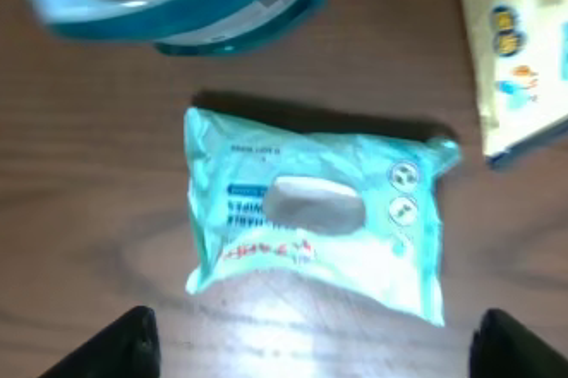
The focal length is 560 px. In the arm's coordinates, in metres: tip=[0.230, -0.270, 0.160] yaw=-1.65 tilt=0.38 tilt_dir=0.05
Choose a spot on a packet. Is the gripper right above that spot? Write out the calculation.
Packet: pixel (313, 205)
Spot straight below the gripper: (324, 196)
Error right in the picture ≈ -0.005 m
Error up in the picture ≈ -0.004 m
Picture right, in the arm's axes = (cos(yaw), sin(yaw)) = (cos(-1.65), sin(-1.65)) = (-0.079, -0.997)
Picture up, in the arm's axes = (-sin(yaw), cos(yaw)) = (0.997, -0.079)
Move = error right · picture right + error up · picture up = -0.005 · (-0.079, -0.997) + (-0.004) · (0.997, -0.079) = (-0.004, 0.005) m
Target = tip + move = (0.230, -0.270) + (-0.004, 0.005) = (0.226, -0.265) m
Length of the move = √((-0.004)² + 0.005²) = 0.006 m
Lined up (within 0.02 m)? 0.006 < 0.02, so yes
